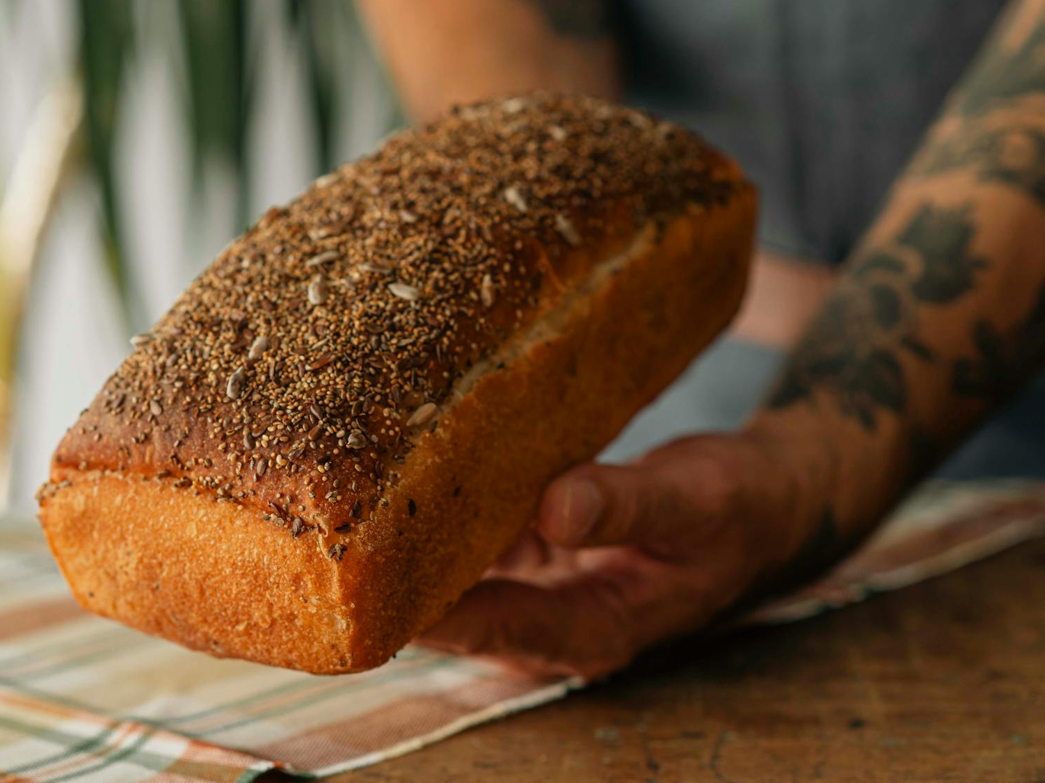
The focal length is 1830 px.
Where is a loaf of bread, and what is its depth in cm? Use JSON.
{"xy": [395, 378], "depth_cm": 45.2}
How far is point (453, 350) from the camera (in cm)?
46.3
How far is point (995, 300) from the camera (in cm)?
58.7
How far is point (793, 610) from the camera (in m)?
0.582
